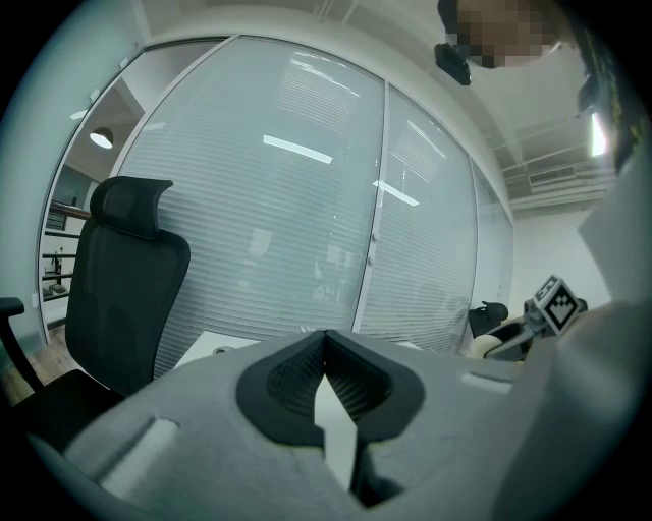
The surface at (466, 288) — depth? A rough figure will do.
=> about 895 millimeters
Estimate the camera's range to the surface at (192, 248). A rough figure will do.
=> about 399 millimeters
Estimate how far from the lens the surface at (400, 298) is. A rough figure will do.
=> about 655 millimeters
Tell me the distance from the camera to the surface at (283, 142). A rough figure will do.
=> about 483 millimeters
